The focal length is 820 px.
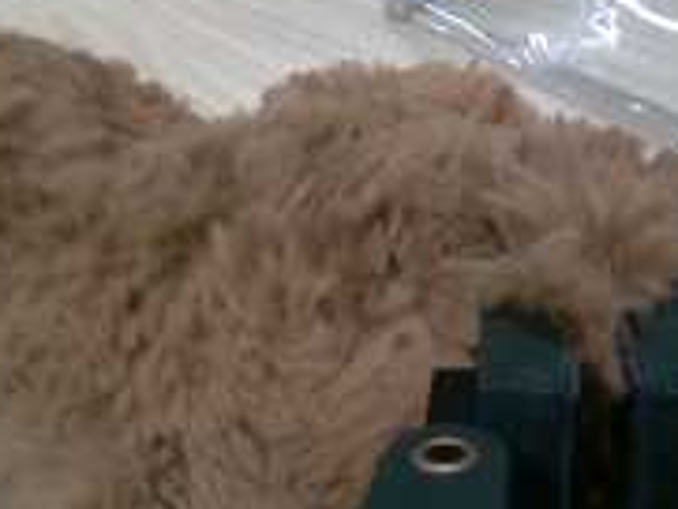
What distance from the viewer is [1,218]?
0.164 meters

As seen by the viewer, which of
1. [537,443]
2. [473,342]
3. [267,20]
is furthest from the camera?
[267,20]

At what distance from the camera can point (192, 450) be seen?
0.402 feet

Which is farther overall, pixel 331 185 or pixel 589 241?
pixel 331 185

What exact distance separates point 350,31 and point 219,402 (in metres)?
0.247

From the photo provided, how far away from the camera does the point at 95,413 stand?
13.4 cm

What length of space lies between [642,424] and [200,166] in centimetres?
10.7

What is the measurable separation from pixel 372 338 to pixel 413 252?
1.6cm

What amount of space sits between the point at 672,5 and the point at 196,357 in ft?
0.899

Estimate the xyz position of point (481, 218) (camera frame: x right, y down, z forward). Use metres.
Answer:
(0.023, -0.006, 0.129)

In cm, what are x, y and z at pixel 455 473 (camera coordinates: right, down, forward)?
(1.0, 1.9, 6.9)

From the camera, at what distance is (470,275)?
11.7 centimetres

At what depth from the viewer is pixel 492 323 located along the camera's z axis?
94mm

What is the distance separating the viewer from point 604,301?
9.6 centimetres

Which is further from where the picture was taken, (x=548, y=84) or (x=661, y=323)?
(x=548, y=84)

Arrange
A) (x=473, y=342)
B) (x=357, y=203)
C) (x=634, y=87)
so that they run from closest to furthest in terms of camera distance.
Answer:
(x=473, y=342) → (x=357, y=203) → (x=634, y=87)

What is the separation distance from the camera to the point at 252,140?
0.167m

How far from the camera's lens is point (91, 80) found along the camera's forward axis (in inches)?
7.33

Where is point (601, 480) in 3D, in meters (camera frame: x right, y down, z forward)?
(0.030, 0.026, 0.089)

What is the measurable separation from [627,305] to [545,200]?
31 millimetres

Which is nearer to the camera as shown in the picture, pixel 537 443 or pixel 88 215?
pixel 537 443

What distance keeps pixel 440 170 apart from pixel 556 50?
0.201m

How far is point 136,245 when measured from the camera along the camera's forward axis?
0.148 m
